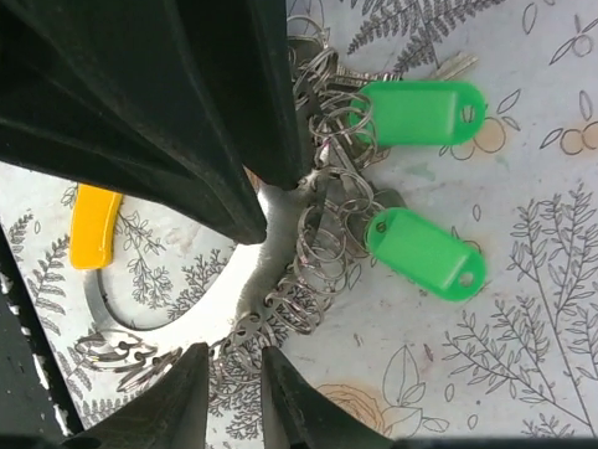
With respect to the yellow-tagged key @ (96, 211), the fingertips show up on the right side of the frame.
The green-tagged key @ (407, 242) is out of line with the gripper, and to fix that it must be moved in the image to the left.
